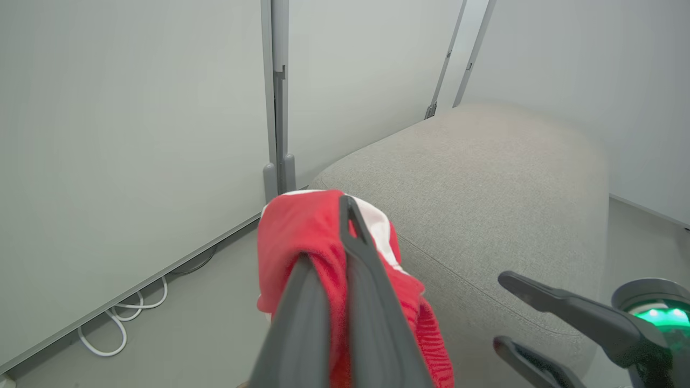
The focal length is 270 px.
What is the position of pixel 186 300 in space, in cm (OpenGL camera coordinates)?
(-39.9, -29.2, -65.9)

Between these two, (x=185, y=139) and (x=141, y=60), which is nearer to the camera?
(x=141, y=60)

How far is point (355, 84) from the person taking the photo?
0.912m

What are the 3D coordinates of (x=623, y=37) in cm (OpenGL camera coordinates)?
(104.1, 55.4, -90.6)

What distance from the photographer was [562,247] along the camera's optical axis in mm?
424

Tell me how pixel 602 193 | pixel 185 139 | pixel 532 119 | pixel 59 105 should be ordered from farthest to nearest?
pixel 532 119 → pixel 602 193 → pixel 185 139 → pixel 59 105

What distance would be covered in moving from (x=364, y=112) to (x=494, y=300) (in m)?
0.822

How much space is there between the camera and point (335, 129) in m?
0.941

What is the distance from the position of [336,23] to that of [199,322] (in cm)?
84.8

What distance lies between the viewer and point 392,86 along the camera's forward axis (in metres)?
1.111

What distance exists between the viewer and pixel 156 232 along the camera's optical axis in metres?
0.579

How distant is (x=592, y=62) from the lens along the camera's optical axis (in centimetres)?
100.2

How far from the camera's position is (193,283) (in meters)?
0.699

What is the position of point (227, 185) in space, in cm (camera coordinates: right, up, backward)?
(-30.0, 0.2, -67.7)

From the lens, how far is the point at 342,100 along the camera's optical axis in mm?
899

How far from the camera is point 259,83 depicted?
622 millimetres

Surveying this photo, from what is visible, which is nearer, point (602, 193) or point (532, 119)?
point (602, 193)

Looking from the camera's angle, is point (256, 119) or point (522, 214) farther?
point (256, 119)

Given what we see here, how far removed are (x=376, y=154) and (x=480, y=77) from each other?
3.538 feet

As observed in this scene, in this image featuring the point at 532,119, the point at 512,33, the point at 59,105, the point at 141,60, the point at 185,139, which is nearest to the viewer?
the point at 59,105

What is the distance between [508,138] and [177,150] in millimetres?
853

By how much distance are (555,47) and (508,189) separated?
0.981 m

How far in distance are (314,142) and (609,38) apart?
118.7 cm
